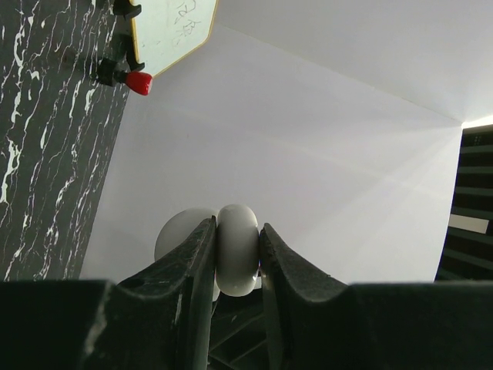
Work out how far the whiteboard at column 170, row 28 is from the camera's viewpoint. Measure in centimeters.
56.7 cm
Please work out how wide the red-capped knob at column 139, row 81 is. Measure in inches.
1.7 in
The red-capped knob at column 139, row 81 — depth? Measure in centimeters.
47.4 cm
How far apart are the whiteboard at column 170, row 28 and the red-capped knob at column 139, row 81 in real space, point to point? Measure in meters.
0.164 m
